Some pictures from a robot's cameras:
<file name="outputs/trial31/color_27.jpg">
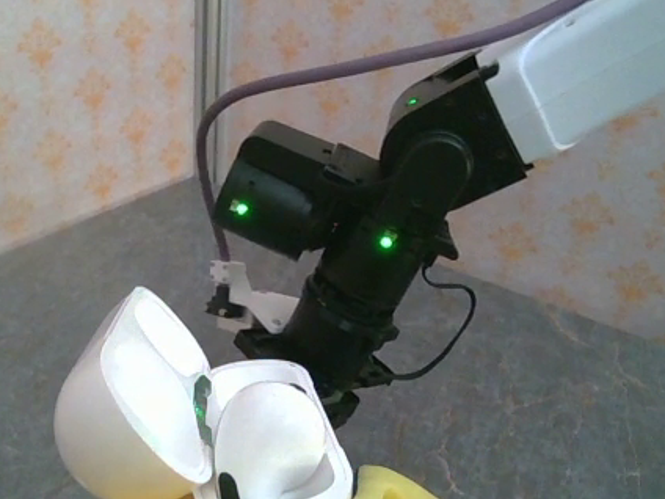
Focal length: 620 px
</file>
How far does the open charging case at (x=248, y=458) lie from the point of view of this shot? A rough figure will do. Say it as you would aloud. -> eight centimetres
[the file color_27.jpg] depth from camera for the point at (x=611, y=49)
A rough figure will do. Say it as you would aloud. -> twenty-nine centimetres
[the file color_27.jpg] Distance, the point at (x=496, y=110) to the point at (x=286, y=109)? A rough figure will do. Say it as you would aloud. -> sixty-two centimetres
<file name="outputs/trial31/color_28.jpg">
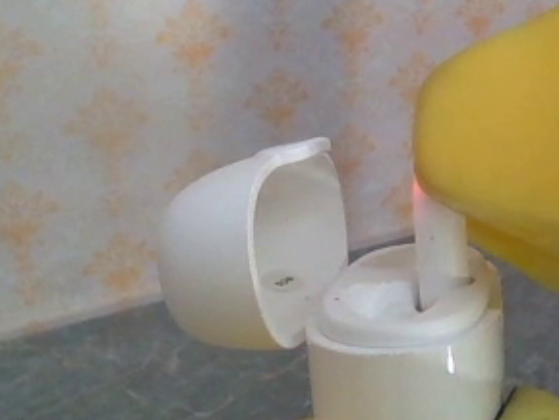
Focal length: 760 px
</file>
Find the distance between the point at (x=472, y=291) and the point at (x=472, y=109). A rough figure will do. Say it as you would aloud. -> two centimetres
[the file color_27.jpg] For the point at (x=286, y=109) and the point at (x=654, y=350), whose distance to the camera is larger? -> the point at (x=286, y=109)
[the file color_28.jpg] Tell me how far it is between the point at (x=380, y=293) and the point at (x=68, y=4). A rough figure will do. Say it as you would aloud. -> fifty-two centimetres
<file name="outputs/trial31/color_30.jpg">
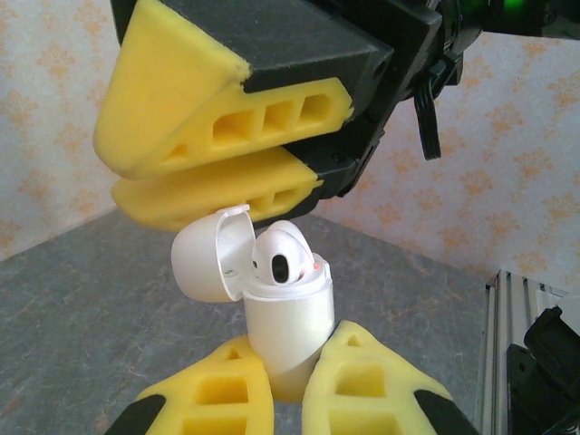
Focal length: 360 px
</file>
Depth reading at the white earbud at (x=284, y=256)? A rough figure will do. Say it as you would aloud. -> eight centimetres
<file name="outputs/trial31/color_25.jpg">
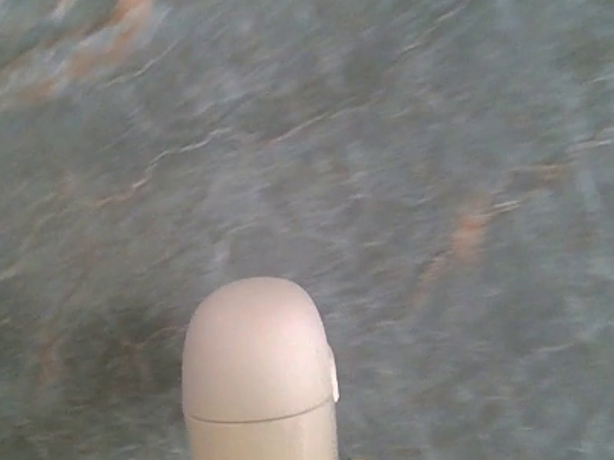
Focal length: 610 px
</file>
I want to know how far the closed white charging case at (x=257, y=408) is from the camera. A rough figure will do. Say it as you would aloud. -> seven centimetres
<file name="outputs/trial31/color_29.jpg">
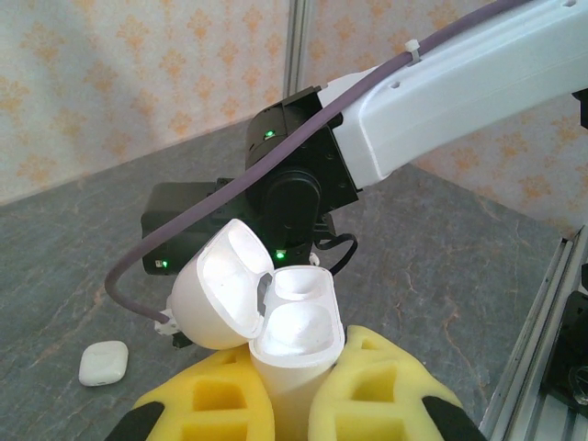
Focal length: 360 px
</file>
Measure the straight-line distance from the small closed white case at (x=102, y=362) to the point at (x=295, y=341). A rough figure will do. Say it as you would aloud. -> thirty-seven centimetres
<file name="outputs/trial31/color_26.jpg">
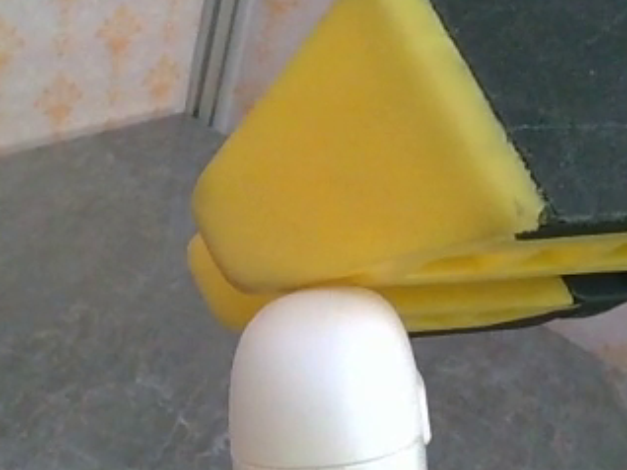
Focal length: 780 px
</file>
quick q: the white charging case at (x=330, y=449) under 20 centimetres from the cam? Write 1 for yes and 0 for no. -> 1
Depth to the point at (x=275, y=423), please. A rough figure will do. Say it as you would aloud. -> seven centimetres
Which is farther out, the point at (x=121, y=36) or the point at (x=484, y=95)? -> the point at (x=121, y=36)
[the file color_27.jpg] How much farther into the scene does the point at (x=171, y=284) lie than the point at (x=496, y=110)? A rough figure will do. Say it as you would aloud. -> thirty-seven centimetres
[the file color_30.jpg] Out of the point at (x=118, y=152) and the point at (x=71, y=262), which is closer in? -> the point at (x=118, y=152)
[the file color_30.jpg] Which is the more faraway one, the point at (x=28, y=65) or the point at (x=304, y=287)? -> the point at (x=28, y=65)
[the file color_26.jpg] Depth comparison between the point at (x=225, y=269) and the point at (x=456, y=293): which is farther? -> the point at (x=456, y=293)
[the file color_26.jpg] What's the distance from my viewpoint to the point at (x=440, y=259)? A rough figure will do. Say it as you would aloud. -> nine centimetres
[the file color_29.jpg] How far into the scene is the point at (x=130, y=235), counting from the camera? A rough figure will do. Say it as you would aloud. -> fifty-five centimetres
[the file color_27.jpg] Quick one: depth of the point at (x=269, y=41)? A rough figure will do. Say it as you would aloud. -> eighty-seven centimetres
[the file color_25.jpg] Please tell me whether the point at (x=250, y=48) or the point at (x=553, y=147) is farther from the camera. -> the point at (x=553, y=147)
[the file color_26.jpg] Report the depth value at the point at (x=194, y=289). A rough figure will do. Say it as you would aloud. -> sixty-three centimetres
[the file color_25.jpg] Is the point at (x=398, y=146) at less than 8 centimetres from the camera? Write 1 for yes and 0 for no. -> 0
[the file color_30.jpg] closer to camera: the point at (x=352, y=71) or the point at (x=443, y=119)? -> the point at (x=352, y=71)
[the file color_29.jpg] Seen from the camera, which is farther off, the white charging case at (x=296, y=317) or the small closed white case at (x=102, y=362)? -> the small closed white case
